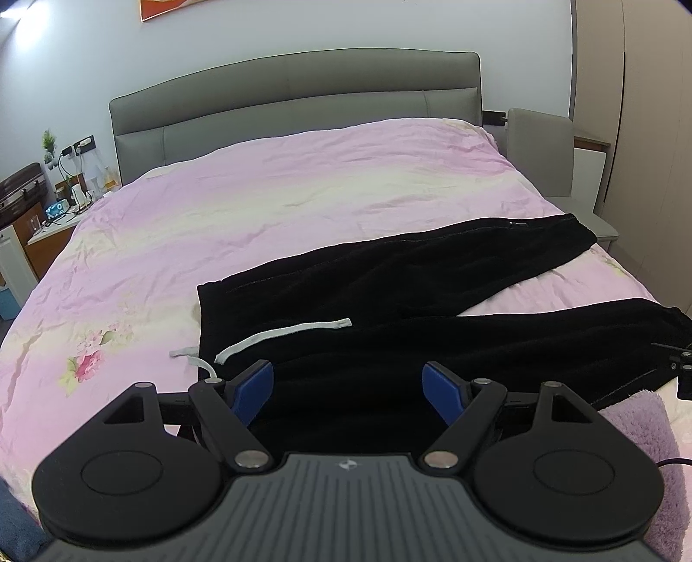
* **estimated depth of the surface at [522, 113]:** 42 inches.
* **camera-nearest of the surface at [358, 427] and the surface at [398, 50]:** The surface at [358, 427].
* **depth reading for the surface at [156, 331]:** 19 inches.
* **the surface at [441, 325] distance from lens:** 17 inches.
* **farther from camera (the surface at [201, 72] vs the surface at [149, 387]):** The surface at [201, 72].
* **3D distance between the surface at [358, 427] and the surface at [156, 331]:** 15 inches.
